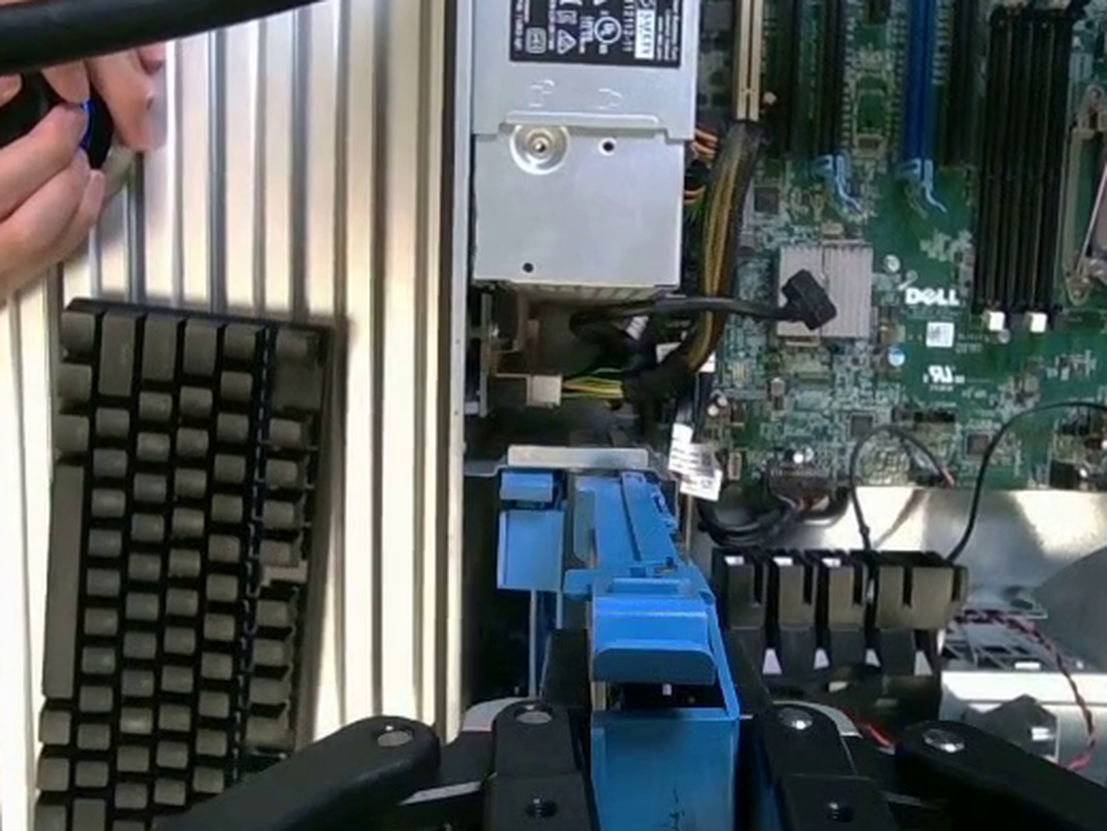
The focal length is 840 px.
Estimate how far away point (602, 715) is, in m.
0.12
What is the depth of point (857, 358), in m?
0.41
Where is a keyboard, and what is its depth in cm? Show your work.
Position in the image: (168, 545)
Edge pixels: (50, 591), (305, 605)
Span in pixels = √((305 − 50)² + (605 − 591)²) = 255 px
Actual span ≈ 12.0 cm
Depth = focal length × actual span ÷ span in pixels = 840 × 12.0 ÷ 255 = 39.5 cm
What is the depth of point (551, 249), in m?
0.25
